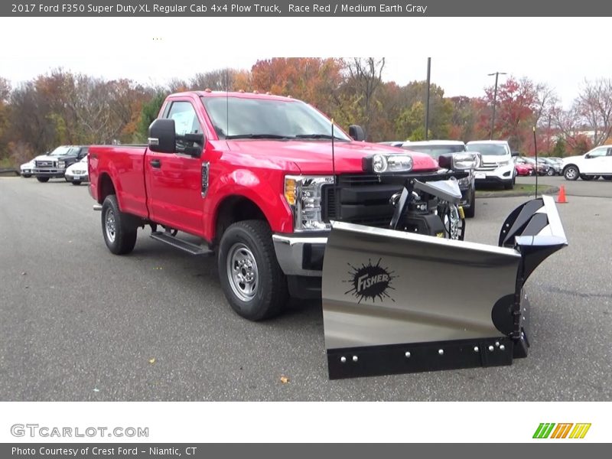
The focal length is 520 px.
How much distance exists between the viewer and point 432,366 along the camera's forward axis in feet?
11.3

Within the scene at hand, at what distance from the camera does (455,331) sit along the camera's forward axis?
11.3 ft

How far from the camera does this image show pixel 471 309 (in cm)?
343

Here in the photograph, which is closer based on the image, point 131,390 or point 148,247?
point 131,390

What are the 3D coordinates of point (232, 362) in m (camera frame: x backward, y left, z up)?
(-3.68, 0.52, -0.94)

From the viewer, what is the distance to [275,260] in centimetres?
414

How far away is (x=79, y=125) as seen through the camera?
4578 centimetres

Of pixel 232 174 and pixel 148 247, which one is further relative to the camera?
pixel 148 247

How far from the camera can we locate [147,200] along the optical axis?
6098 millimetres

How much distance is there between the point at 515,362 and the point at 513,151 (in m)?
15.2

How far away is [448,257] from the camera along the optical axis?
3318mm

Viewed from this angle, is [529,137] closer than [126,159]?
No

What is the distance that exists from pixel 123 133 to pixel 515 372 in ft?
105

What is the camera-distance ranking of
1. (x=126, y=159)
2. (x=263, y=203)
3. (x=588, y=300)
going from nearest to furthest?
1. (x=263, y=203)
2. (x=588, y=300)
3. (x=126, y=159)

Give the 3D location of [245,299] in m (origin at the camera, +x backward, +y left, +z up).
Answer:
(-4.49, 0.52, -0.60)

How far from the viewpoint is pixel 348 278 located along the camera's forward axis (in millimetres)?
3387

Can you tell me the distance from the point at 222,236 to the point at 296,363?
1.63m

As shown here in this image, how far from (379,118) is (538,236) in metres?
33.7

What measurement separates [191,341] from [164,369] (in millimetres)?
512

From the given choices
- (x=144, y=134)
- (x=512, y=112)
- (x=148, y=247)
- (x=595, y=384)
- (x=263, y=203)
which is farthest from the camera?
(x=512, y=112)

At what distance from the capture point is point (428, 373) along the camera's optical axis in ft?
11.3

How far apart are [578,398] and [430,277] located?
3.63 feet

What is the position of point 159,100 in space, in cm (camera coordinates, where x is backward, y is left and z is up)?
(-1191, 335, 295)
